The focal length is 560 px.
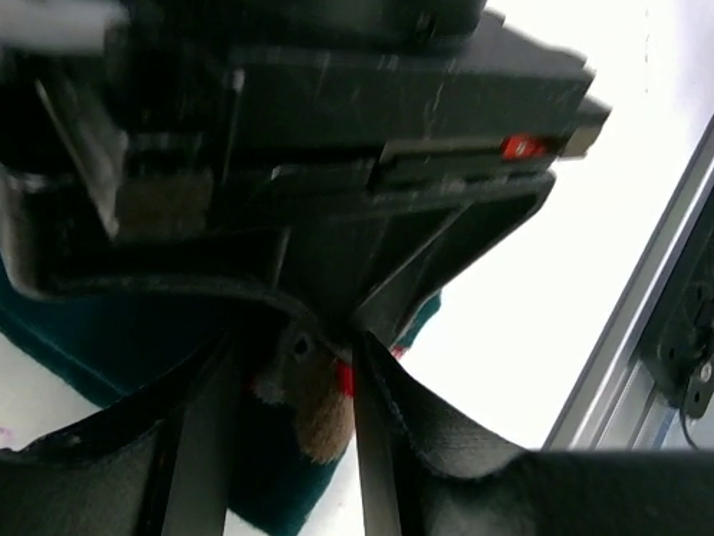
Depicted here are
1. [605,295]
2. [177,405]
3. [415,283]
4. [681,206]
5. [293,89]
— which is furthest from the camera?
[681,206]

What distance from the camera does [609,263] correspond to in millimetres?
282

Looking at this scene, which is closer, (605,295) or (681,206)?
(605,295)

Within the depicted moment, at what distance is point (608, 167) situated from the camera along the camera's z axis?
0.28 metres

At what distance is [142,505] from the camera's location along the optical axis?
0.07 m

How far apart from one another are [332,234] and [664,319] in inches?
9.86

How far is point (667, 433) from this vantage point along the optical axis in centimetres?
31.6

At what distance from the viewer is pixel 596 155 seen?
0.27m

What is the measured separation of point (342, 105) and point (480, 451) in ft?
0.15

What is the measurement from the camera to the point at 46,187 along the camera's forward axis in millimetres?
60

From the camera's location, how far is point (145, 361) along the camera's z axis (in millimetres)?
148

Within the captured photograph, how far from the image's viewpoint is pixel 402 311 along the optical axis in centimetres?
15.3

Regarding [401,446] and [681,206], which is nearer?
[401,446]

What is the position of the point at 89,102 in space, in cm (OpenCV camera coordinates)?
(-2.9, -1.8, 5.9)

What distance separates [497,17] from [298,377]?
0.333 ft

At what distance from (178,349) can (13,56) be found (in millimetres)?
99

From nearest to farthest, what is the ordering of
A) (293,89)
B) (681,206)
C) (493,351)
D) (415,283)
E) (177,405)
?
(293,89)
(177,405)
(415,283)
(493,351)
(681,206)

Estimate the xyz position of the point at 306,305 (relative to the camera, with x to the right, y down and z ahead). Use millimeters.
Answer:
(-11, 8, 119)

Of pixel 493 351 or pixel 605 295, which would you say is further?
pixel 605 295

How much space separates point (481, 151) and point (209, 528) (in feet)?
0.28

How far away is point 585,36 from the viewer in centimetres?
26.3

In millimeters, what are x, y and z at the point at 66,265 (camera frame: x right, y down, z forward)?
(-36, 0, 67)

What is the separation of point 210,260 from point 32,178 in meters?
0.03
